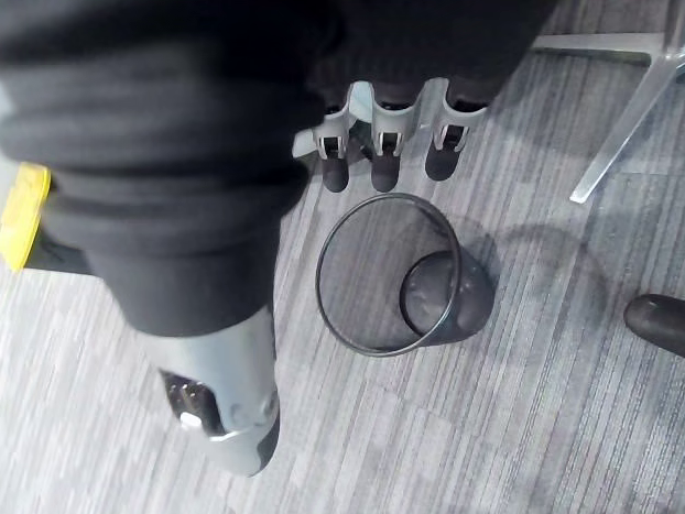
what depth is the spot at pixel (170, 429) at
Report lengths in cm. 106.3cm
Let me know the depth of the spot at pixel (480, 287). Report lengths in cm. 61.1cm
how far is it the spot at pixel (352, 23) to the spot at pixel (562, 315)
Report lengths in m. 0.627m
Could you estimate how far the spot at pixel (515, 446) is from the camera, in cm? 54.1cm
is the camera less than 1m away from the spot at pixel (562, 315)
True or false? true
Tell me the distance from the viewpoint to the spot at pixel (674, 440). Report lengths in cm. 44.3cm
